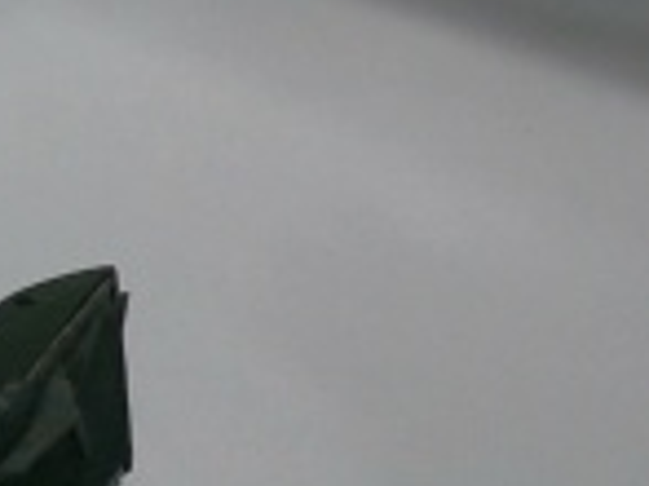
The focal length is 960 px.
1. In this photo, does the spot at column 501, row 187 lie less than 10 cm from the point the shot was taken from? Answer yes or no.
No.
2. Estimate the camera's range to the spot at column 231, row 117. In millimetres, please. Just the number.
254
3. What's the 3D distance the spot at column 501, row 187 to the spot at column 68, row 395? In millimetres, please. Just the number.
152
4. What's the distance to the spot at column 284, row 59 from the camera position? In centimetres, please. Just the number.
25.8
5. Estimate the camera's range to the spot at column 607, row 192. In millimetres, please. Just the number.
211
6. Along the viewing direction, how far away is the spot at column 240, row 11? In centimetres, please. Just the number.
27.2
